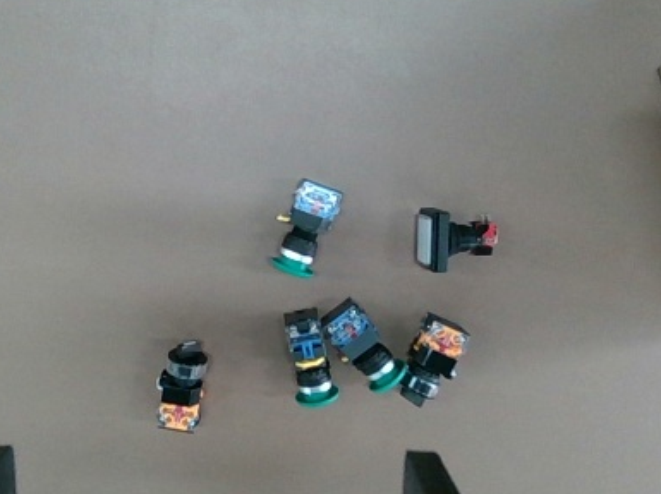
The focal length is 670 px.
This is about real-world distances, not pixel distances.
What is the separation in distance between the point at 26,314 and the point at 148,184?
0.529 feet

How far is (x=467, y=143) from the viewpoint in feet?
1.888

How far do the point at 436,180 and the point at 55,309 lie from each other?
351 mm

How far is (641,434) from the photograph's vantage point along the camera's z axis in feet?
2.140

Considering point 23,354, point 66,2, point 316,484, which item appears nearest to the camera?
point 66,2

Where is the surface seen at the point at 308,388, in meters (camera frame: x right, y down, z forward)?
(-0.020, 0.122, 0.579)

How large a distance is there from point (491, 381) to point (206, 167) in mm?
321

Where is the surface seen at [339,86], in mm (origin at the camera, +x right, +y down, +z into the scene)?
(6, -134, 554)

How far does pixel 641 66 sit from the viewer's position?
578mm

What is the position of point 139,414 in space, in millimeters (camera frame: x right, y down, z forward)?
(-174, 153, 596)

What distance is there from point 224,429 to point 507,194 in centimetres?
32.8

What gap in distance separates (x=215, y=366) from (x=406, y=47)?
0.322 m

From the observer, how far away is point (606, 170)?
59.4cm

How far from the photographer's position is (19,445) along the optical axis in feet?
1.936

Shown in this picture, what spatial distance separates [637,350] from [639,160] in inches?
6.82

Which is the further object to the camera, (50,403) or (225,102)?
(50,403)

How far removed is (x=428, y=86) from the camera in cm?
56.2

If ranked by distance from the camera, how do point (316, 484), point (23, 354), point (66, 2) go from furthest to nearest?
point (316, 484) → point (23, 354) → point (66, 2)

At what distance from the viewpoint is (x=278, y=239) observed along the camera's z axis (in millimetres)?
575

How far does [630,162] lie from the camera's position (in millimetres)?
594

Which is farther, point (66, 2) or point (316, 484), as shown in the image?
point (316, 484)

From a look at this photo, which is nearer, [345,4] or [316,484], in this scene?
[345,4]

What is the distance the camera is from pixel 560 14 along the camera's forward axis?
56.1 centimetres
